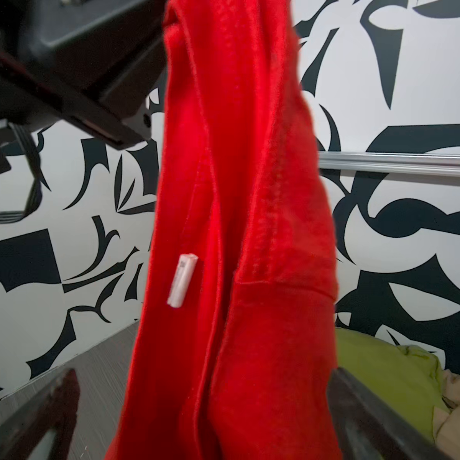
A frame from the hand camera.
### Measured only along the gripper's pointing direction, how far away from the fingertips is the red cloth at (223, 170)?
2.9cm

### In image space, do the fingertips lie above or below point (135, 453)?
above

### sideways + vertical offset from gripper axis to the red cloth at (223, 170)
0.7cm to the right / 6.5cm up

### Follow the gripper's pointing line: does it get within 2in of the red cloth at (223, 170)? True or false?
false

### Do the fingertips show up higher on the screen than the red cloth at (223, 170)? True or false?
false

